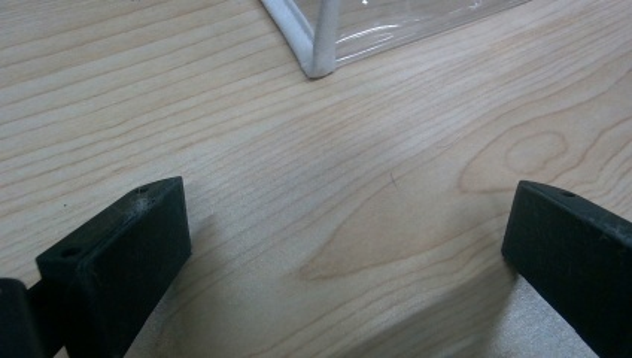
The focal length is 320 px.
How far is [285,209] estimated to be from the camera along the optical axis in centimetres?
10.6

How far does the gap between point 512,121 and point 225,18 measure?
12.5 centimetres

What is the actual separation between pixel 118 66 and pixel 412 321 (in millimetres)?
142

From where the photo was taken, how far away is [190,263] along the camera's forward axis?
0.324 feet

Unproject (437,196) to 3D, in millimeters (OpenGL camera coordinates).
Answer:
(41, -6, -108)

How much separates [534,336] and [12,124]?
186 mm

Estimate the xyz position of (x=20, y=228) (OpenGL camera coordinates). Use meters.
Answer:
(-0.094, -0.016, -0.102)

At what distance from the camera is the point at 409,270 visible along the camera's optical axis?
9.8 cm

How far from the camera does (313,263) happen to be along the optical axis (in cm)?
9.9

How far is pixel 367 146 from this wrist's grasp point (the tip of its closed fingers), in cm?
2.1

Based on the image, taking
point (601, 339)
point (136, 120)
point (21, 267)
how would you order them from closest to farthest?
point (601, 339) < point (21, 267) < point (136, 120)

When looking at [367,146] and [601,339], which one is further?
[367,146]

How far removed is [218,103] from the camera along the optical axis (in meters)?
0.123

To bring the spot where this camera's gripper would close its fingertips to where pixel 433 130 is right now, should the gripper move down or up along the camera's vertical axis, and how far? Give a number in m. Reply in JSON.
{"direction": "up", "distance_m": 0.025}

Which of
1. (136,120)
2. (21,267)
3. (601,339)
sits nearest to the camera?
(601,339)

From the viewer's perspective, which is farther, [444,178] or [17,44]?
[17,44]

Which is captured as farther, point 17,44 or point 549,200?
point 17,44

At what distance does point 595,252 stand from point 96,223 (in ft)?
0.325

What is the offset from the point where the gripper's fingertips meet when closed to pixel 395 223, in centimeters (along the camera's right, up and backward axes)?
(1.6, -0.7, 0.9)

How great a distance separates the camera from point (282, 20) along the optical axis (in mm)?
137

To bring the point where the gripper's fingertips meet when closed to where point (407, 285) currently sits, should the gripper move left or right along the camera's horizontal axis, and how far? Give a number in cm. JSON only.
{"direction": "right", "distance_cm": 1.8}

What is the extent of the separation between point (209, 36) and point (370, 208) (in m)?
0.099

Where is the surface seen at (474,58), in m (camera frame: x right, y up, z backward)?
(0.066, 0.050, -0.133)

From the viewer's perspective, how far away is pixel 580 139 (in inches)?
4.57

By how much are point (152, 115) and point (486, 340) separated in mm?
132

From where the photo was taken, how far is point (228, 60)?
0.432 feet

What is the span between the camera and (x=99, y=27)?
13.8 cm
